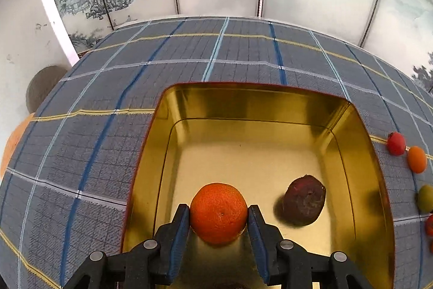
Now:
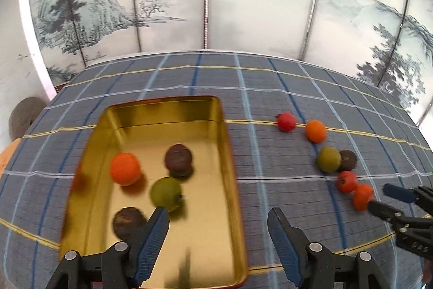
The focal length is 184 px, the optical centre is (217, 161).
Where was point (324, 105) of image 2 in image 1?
[410, 119]
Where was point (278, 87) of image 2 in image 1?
[371, 88]
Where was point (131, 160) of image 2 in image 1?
[233, 206]
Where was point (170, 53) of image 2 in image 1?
[229, 17]
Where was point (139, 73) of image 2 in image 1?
[194, 36]
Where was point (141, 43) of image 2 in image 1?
[180, 8]
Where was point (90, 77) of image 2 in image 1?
[122, 40]
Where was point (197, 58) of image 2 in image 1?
[268, 28]
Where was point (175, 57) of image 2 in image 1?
[237, 23]
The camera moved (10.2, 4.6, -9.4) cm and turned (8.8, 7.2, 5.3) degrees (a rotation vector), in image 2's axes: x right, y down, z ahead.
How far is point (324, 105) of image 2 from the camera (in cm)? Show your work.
Same point in image 1: (410, 119)
Lens distortion: too large to triangulate
Estimated depth ≈ 35.0 cm
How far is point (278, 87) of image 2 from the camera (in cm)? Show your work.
Same point in image 1: (371, 88)
Lens distortion: too large to triangulate
Estimated depth ≈ 37.6 cm
